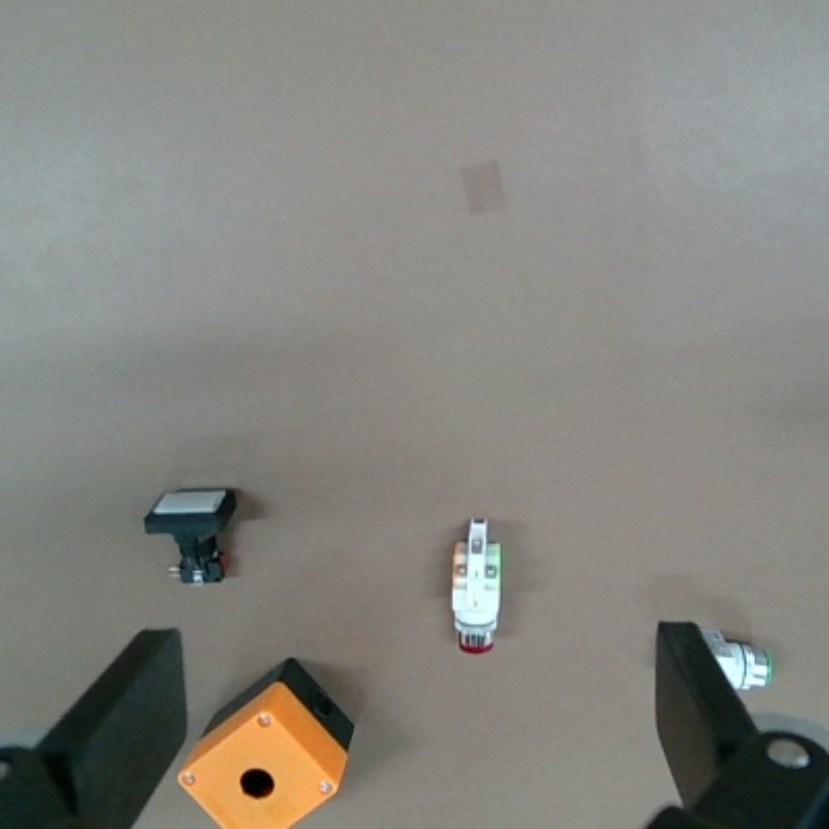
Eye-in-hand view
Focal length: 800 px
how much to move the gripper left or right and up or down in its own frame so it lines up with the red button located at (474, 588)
right: 0.9 cm; down: 12.2 cm
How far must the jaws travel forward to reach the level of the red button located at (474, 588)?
32.9 cm
